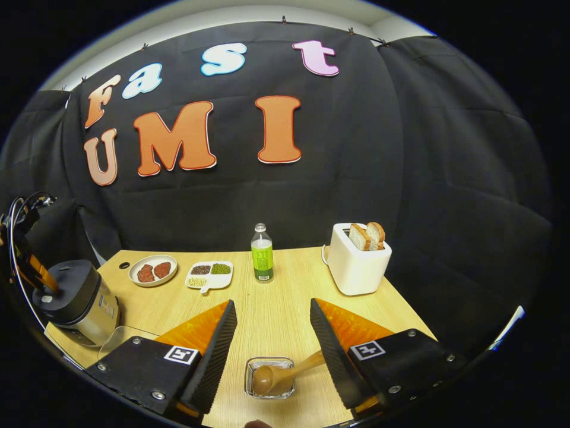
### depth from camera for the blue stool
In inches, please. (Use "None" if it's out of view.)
None

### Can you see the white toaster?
Yes.

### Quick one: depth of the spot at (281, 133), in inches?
25.6 in.

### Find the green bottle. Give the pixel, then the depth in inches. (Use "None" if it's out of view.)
(260, 253), 20.2 in

